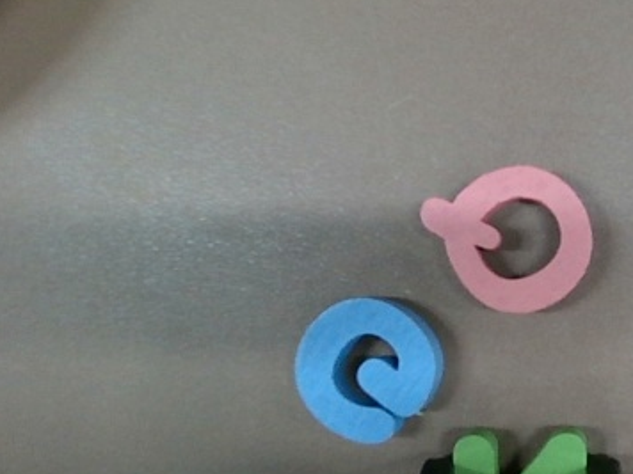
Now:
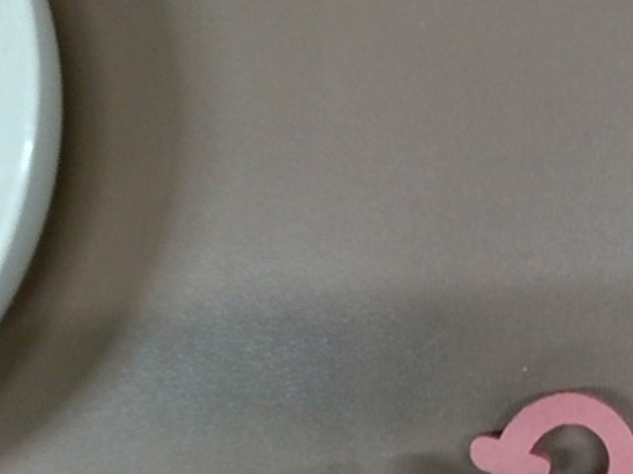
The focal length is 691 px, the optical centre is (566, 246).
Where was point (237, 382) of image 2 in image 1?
[192, 114]
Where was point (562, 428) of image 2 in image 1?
[518, 204]
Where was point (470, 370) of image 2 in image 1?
[434, 136]
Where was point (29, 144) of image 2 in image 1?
out of view
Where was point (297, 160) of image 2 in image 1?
out of view
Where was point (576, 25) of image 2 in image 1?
out of view
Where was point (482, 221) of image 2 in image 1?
out of view
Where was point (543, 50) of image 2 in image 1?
out of view
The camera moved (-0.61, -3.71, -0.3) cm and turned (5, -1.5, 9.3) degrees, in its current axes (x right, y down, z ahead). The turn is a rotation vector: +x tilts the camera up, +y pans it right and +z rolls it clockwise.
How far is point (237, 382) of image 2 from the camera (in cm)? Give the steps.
Same point in image 1: (192, 114)
Lens distortion: small
Without the rotation = (192, 114) rotated by (-5, 1.5, -9.3) degrees = (207, 236)
Disparity in y = 236 − 382 = -146 px
Pixels from centre = 236 − 246 = -10 px
Depth = (focal length × move down − pixels from centre × move ahead) ÷ disparity = (691 × (-3.71) − (-10) × (-0.3)) ÷ (-146) = (-2563.61 − 3) ÷ (-146) = -2566.61 ÷ (-146) = 17.6 cm
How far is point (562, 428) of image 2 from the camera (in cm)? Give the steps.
Same point in image 1: (518, 204)
Lens distortion: small
Without the rotation = (518, 204) rotated by (-5, 1.5, -9.3) degrees = (535, 271)
Disparity in y = 271 − 428 = -157 px
Pixels from centre = 271 − 246 = 25 px
Depth = (focal length × move down − pixels from centre × move ahead) ÷ disparity = (691 × (-3.71) − 25 × (-0.3)) ÷ (-157) = (-2563.61 − (-7.5)) ÷ (-157) = -2556.11 ÷ (-157) = 16.3 cm
